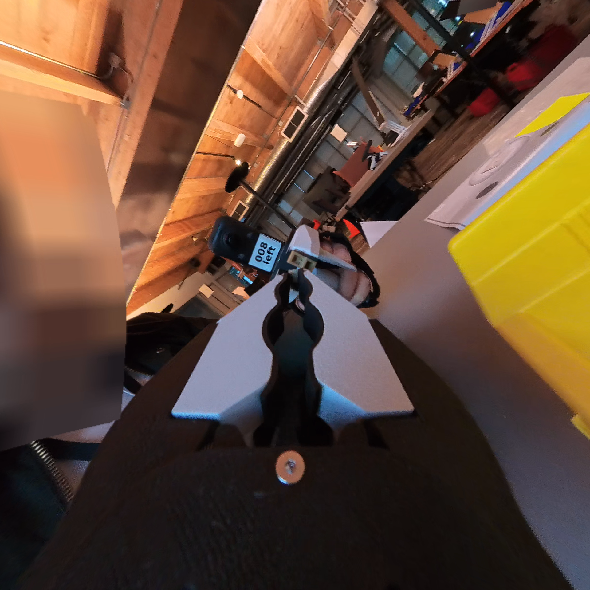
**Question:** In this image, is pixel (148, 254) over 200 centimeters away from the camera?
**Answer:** Yes.

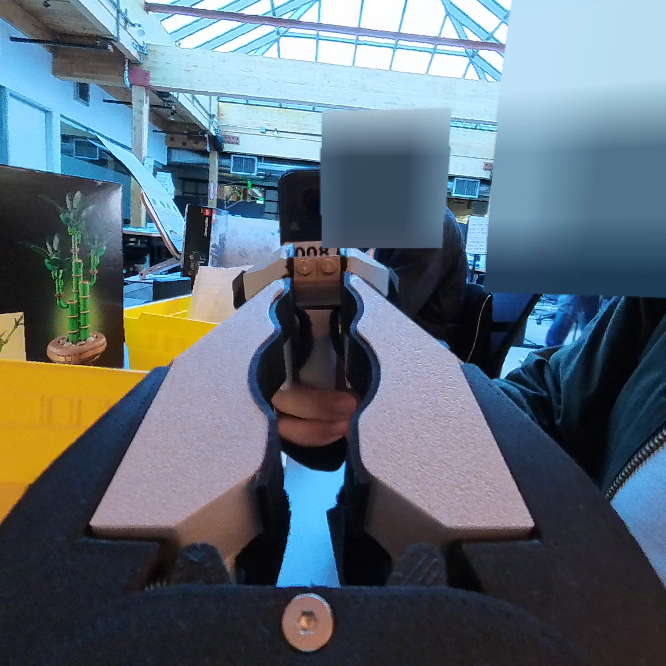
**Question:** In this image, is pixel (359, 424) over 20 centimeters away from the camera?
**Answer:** No.

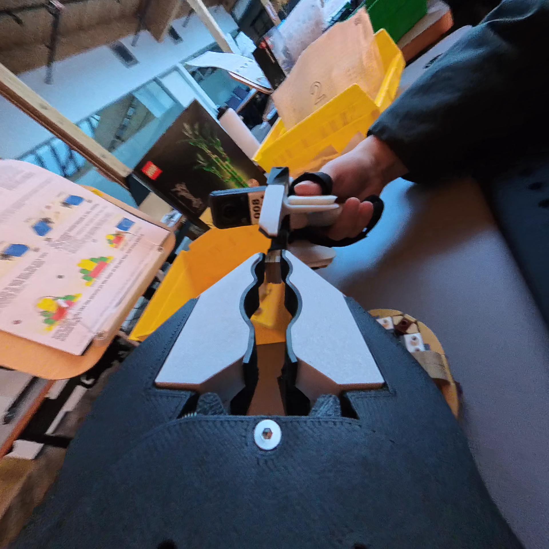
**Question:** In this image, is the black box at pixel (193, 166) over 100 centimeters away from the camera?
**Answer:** No.

